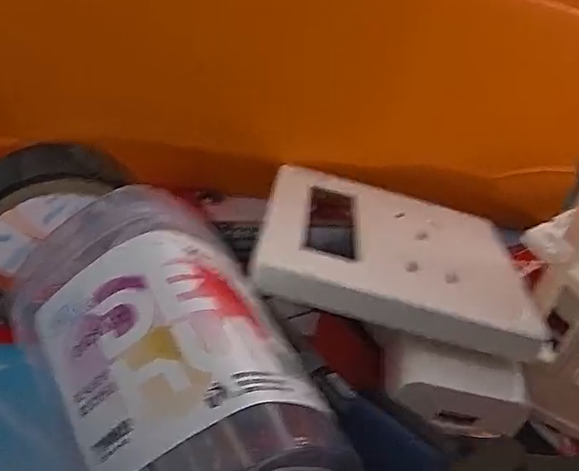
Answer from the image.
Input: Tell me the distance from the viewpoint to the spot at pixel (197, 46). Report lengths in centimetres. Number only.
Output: 21.0
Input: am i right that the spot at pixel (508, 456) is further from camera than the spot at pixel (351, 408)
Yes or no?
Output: no
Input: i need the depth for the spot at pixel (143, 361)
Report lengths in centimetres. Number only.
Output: 11.9
